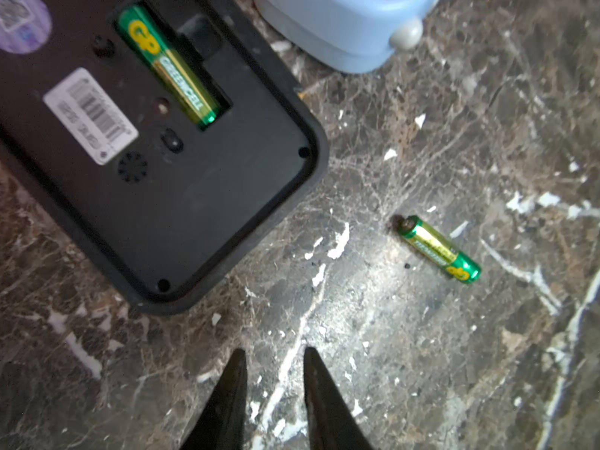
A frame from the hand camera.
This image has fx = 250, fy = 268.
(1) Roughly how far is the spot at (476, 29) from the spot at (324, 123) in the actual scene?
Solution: 4.7 inches.
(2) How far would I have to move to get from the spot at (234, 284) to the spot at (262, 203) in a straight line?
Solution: 1.9 inches.
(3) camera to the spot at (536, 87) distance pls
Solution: 7.2 inches.
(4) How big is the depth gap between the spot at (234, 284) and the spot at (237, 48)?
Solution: 1.3 inches.
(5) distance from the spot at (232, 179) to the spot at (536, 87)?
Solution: 8.2 inches.
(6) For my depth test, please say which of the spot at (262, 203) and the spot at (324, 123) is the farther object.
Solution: The spot at (324, 123).
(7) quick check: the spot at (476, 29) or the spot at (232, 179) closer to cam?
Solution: The spot at (232, 179).
